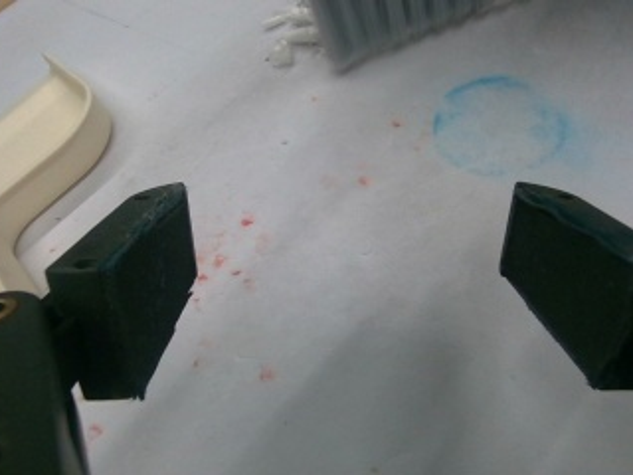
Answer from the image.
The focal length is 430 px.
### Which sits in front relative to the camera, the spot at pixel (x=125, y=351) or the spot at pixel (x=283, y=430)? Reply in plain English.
For the spot at pixel (x=125, y=351) versus the spot at pixel (x=283, y=430), closer to the camera is the spot at pixel (x=125, y=351).

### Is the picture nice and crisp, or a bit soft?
It's a bit soft and grainy.

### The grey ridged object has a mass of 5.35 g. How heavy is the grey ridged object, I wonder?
Its mass is 5.35 g.

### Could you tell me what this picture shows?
Two dark gripper fingers reach over a white surface marked with red specks and a faint blue ring, with a cream plastic object at the left and a grey ridged object at the top.

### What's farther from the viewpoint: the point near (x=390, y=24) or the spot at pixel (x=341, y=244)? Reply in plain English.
Given the point near (x=390, y=24) and the spot at pixel (x=341, y=244), the farther one from the lens is the point near (x=390, y=24).

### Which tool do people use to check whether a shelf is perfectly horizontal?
A spirit level

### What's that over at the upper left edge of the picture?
A cream-coloured, curved plastic piece

